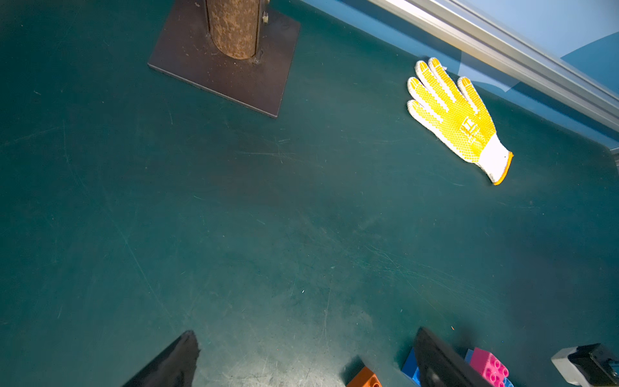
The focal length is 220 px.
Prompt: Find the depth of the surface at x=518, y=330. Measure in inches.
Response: Around 13.1in.

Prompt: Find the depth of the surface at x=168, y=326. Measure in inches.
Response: Around 8.0in.

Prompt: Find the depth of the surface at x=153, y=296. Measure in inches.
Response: Around 8.0in.

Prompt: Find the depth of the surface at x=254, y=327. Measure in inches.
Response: Around 8.8in.

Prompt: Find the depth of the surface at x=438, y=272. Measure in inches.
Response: Around 12.0in.

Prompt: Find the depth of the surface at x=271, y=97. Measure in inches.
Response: Around 10.8in.

